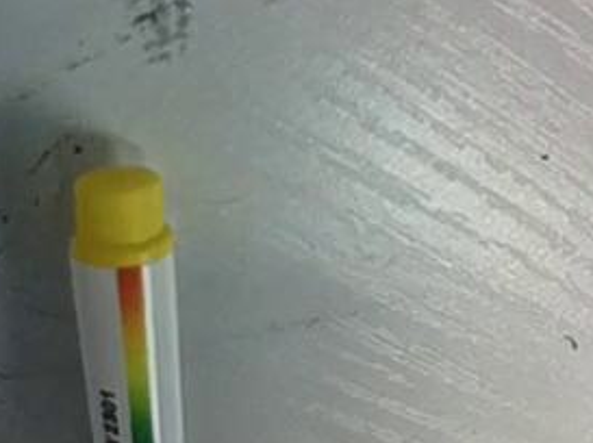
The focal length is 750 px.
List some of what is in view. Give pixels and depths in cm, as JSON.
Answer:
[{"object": "white marker", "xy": [131, 385], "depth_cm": 8.1}, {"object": "white tabletop", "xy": [511, 103], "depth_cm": 8.5}]

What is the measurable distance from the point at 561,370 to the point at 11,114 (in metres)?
0.079

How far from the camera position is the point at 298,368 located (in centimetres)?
9.3

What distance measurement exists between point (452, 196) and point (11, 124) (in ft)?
0.168

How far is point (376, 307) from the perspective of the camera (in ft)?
0.299

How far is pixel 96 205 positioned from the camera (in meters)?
0.075

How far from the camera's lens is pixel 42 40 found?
0.075 metres

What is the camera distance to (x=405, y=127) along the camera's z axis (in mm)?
84

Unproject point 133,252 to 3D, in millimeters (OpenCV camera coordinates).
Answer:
(-17, 3, 76)

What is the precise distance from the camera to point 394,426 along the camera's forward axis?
0.098 m

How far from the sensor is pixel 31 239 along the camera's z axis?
0.269 ft

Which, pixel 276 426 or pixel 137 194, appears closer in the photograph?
pixel 137 194

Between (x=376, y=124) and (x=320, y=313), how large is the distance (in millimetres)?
24

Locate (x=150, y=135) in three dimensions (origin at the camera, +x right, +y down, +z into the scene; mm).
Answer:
(-16, -9, 80)

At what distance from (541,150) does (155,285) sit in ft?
0.158

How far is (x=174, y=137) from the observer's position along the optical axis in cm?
8.1
